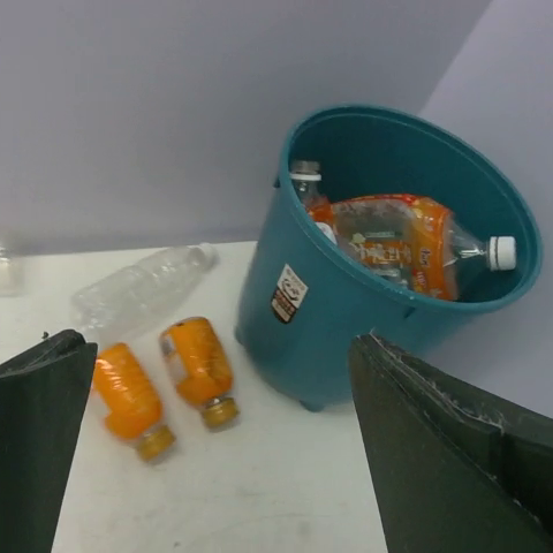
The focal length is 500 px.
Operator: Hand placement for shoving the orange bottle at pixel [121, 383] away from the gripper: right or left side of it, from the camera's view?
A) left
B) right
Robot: B
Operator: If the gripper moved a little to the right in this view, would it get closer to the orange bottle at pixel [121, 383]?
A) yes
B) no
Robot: B
